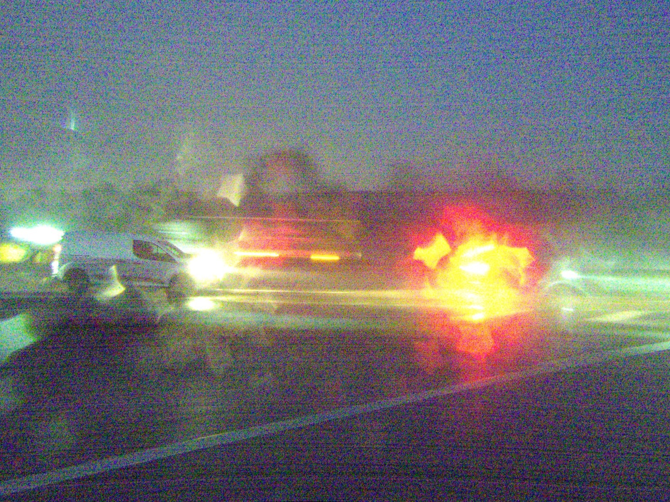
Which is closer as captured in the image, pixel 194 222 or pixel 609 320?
pixel 609 320

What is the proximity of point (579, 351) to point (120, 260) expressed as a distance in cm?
1153

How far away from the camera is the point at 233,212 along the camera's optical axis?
35.5 meters

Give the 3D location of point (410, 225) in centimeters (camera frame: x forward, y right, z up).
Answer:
(5981, 1071, 347)

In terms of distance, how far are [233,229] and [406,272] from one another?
17.1 m

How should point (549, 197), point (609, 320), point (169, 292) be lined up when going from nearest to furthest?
point (609, 320), point (169, 292), point (549, 197)

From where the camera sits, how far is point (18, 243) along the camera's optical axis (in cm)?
1164

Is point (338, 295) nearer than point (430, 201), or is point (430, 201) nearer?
point (338, 295)

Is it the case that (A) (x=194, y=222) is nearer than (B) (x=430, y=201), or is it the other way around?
(A) (x=194, y=222)

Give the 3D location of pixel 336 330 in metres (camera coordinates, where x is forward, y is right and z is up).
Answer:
(7.25, 0.02, -1.34)

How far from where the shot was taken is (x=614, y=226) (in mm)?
56641

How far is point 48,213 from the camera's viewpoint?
11.8 meters

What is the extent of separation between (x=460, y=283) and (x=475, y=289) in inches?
25.5

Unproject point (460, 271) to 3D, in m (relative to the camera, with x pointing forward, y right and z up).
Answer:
(17.83, 5.33, -0.83)

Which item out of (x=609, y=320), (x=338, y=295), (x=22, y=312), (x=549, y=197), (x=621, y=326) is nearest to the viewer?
(x=22, y=312)

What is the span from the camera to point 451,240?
193 feet

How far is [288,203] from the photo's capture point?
7724cm

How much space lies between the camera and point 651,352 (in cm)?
650

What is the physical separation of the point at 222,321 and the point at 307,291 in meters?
6.47

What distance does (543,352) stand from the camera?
6.13 metres

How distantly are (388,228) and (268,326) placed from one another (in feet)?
187

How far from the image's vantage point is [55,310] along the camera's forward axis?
270 inches

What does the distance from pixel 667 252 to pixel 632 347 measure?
6581 cm
